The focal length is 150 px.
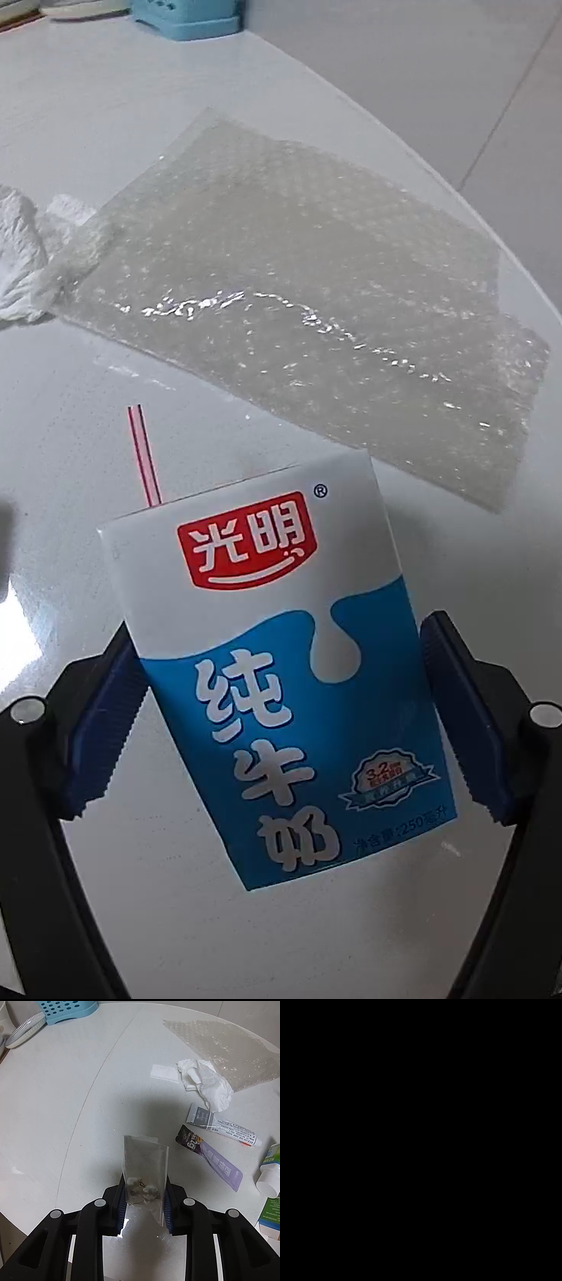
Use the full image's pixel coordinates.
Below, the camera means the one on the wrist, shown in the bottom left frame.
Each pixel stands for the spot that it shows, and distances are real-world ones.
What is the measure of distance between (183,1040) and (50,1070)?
0.799ft

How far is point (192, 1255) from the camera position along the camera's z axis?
0.132 feet

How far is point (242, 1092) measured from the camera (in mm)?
180

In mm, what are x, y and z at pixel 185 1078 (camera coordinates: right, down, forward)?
(61, -85, 180)

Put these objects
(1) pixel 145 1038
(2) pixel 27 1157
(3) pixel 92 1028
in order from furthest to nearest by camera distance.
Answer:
1. (3) pixel 92 1028
2. (1) pixel 145 1038
3. (2) pixel 27 1157

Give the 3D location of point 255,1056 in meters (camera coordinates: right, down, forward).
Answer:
(0.242, -0.179, 0.200)

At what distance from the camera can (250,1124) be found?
16.6 cm

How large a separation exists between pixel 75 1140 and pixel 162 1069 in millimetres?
153

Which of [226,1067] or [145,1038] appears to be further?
[145,1038]

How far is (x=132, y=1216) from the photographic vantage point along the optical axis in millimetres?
148

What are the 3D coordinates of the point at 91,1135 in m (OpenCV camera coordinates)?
(-0.059, -0.006, 0.174)

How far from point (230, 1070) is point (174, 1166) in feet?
0.61

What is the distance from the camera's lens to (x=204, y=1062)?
18.9cm

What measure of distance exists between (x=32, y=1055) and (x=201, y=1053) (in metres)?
0.36

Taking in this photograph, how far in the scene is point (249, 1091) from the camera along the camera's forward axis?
0.18m

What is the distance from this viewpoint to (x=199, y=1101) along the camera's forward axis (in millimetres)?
178

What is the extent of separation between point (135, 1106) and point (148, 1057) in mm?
90

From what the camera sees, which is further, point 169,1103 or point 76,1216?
point 169,1103

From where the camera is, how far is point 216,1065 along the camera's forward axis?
192 millimetres

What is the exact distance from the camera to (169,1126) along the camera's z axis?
0.17 meters

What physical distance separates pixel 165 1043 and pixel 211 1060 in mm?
84

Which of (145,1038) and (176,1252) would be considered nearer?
(176,1252)

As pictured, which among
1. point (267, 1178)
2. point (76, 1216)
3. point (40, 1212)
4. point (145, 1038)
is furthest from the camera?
point (145, 1038)
